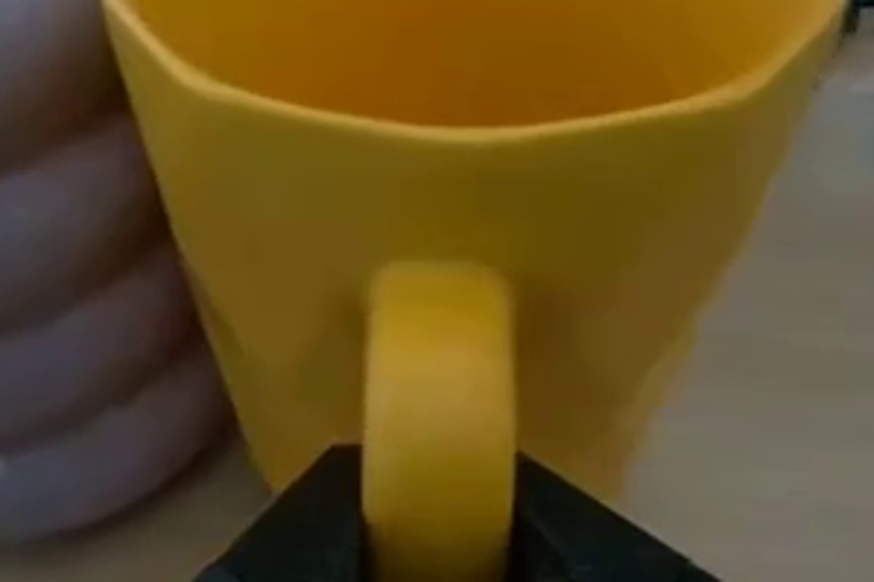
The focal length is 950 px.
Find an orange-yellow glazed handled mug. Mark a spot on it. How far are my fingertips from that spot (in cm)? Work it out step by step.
Where the fingertips would meet: at (436, 500), depth ≈ 11.0 cm
Orange-yellow glazed handled mug: at (475, 21), depth ≈ 15.0 cm
Ahead = object depth - fingertip depth = 15.0 - 11.0 = 4.0 cm
Right of the fingertips ≈ 1.0 cm
Down from the fingertips ≈ -6.8 cm
Total distance = √(ahead² + right² + down²) = √(4.0² + 1.0² + (-6.8)²) = 8.0 cm
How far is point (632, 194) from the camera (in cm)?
9.1
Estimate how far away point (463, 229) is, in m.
0.092
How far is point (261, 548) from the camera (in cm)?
7.8
